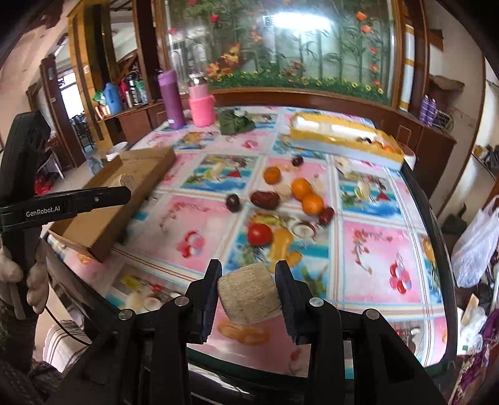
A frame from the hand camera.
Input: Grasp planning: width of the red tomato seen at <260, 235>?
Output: A gripper closing on the red tomato seen at <260, 235> needs an opening of about 1.2 inches.
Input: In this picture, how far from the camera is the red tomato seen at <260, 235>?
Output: By my estimate, the red tomato seen at <260, 235> is 9.1 inches from the camera.
